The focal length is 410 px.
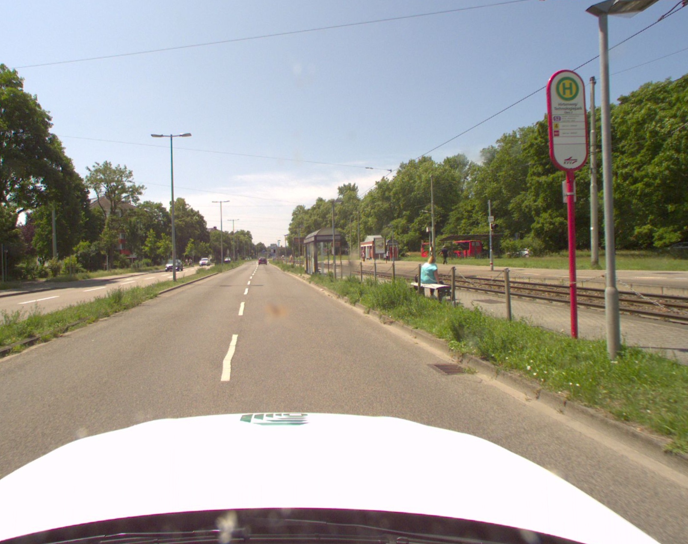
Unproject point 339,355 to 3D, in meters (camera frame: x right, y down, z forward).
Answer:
(-0.12, 1.28, 6.59)

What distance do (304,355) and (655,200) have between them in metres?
39.4

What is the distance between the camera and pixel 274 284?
2158 centimetres

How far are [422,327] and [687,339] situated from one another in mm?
3573

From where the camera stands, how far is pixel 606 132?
5146 mm

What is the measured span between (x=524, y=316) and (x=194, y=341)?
6135 mm

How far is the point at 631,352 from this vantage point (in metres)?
5.24

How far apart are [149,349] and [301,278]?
20.6 metres

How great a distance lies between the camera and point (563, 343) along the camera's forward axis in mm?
5754

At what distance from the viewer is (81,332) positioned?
25.3 feet

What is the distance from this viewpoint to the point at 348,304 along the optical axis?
1306 cm

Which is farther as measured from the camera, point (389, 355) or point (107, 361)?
point (389, 355)

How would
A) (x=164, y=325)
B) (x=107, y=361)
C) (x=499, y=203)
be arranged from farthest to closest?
1. (x=499, y=203)
2. (x=164, y=325)
3. (x=107, y=361)

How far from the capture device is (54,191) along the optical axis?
3079 cm

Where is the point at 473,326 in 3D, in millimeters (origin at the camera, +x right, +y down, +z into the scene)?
(1734, 750, 6280)

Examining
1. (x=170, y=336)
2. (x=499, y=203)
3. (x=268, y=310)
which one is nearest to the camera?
(x=170, y=336)

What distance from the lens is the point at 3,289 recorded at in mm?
21379

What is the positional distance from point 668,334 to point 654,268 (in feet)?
65.4

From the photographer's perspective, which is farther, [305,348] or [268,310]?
[268,310]

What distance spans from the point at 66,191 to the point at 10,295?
15.6m

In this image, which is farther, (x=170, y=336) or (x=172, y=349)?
(x=170, y=336)

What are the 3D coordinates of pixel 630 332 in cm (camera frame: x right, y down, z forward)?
(414, 87, 713)

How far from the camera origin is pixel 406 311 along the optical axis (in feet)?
30.8
